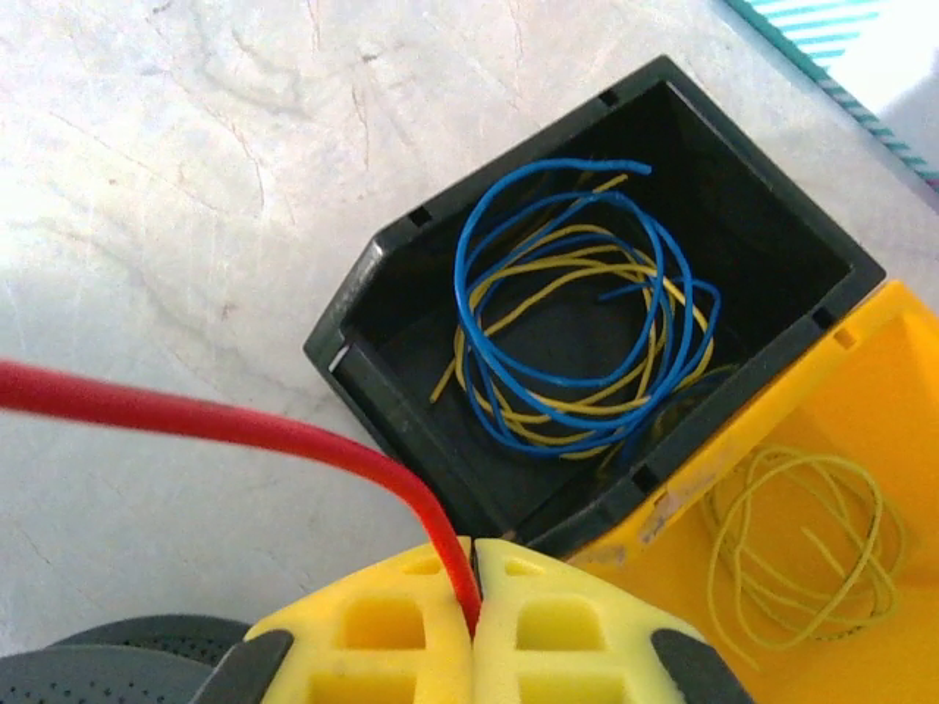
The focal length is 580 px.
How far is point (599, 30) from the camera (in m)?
0.332
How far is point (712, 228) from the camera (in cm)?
24.0
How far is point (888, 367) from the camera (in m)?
0.216
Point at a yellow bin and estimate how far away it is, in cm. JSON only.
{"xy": [859, 399], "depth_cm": 23.4}
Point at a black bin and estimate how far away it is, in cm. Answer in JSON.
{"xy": [787, 270], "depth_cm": 22.5}
